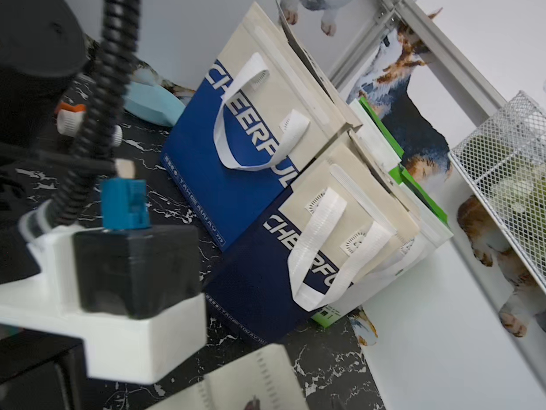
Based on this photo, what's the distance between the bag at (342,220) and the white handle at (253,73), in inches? 8.7 in
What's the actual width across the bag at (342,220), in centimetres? 11.7 cm
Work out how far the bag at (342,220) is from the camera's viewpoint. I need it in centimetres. 30.5 cm
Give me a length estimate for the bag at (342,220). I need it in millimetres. 261 mm
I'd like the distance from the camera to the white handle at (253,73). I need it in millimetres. 380 mm
